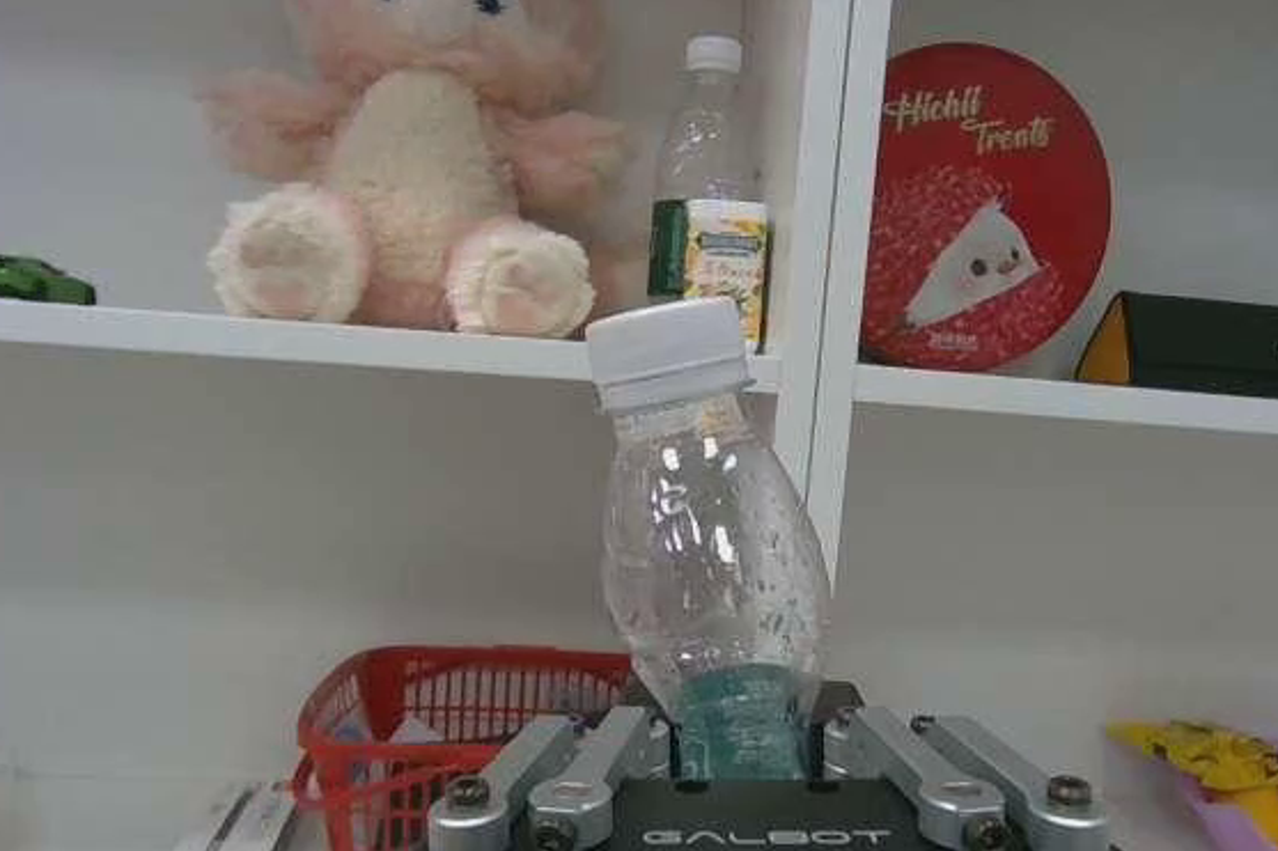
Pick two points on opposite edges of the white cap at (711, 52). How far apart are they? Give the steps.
Actual size ≈ 3.2 cm
Opposite edges: (686, 51), (741, 55)
Size in pixels = √((741 - 686)² + (55 - 51)²) = 55 px
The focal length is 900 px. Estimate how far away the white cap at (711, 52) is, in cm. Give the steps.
Distance = focal length · actual size / size in pixels = 900 · 3.2 / 55 = 52.4 cm
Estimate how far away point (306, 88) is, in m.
0.53
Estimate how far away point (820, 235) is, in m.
0.43
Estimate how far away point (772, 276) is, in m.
0.47
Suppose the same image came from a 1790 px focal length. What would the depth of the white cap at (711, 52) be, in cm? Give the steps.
Distance = focal length · actual size / size in pixels = 1790 · 3.2 / 55 = 104.1 cm
